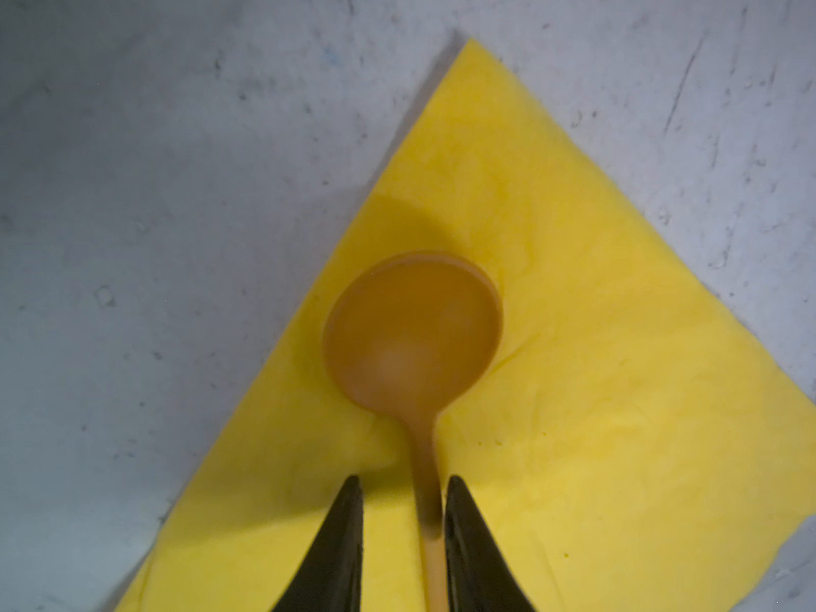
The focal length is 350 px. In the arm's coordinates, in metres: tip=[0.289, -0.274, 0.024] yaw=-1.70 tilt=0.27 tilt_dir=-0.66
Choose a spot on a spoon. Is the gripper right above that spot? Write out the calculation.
Spoon: pixel (414, 322)
Going straight down, the gripper lands at: (402, 487)
Offset right in the image ~ 0.002 m
Offset up in the image ~ 0.049 m
Image right, in the arm's axes = (cos(yaw), sin(yaw)) = (cos(-1.70), sin(-1.70)) = (-0.129, -0.992)
Image up, in the arm's axes = (-sin(yaw), cos(yaw)) = (0.992, -0.129)
Move = offset right * image right + offset up * image up = 0.002 * (-0.129, -0.992) + 0.049 * (0.992, -0.129) = (0.048, -0.008) m
Target = tip + move = (0.289, -0.274) + (0.048, -0.008) = (0.337, -0.282) m
Distance to move = sqrt(0.048**2 + (-0.008)**2) = 0.049 m
Lined up (within 0.02 m)? 0.049 >= 0.02, so no
